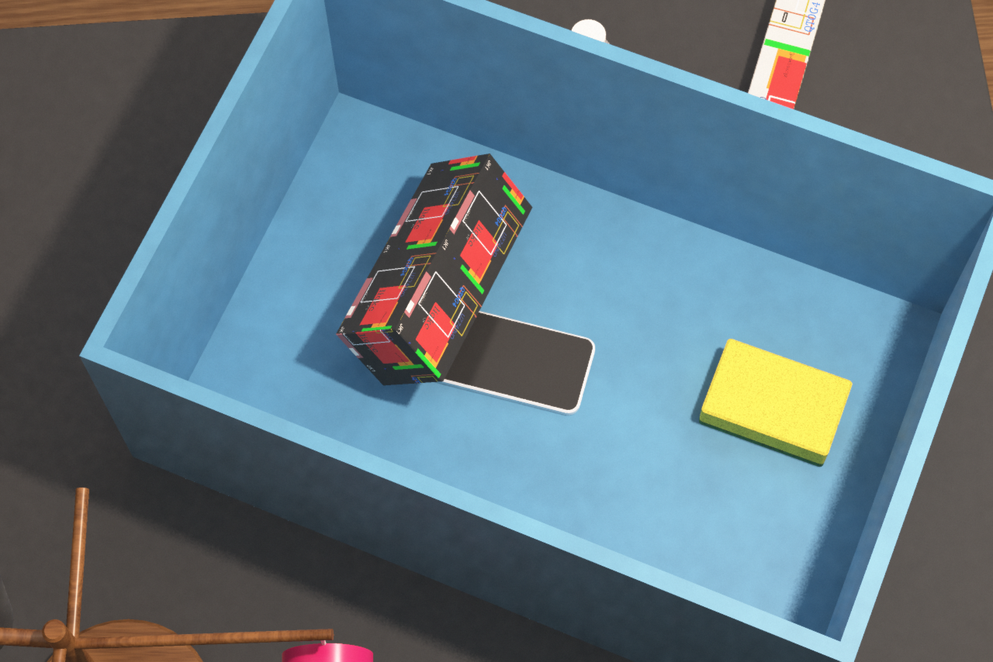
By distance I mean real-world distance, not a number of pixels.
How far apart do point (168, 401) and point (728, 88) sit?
495mm

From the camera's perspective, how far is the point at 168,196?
4.853ft

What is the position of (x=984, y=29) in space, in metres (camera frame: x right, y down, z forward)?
(0.717, -0.442, 2.837)

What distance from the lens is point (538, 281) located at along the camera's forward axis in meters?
1.687

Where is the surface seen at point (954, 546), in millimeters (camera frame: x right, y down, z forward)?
(377, 177, 1592)

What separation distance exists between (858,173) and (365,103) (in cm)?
47.6

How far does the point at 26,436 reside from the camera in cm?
163.7

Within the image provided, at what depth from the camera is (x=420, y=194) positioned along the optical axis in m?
1.650

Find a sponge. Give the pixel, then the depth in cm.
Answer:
(775, 402), 160.7 cm

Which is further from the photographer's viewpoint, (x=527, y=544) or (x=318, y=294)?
(x=318, y=294)

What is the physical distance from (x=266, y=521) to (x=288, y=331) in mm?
171

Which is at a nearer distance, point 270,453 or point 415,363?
point 270,453

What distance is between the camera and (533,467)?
161.9 centimetres

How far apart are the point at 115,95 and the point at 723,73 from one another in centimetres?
55.7

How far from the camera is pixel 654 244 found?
5.580ft

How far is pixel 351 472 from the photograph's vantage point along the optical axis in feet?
4.620

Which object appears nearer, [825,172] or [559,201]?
[825,172]

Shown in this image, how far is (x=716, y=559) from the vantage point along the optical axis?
5.203 ft
